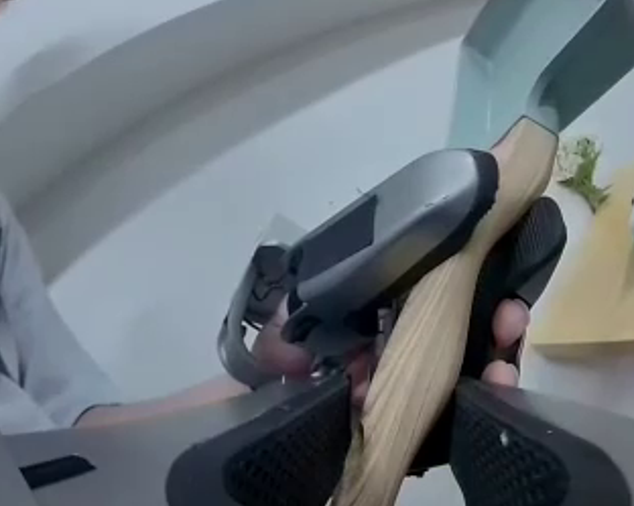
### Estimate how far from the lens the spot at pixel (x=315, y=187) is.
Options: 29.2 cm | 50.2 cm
50.2 cm

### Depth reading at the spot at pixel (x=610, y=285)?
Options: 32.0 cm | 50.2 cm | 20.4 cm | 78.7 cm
32.0 cm

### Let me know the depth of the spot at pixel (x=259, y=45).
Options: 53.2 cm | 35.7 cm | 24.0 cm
53.2 cm

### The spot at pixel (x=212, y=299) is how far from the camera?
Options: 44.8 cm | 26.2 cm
44.8 cm

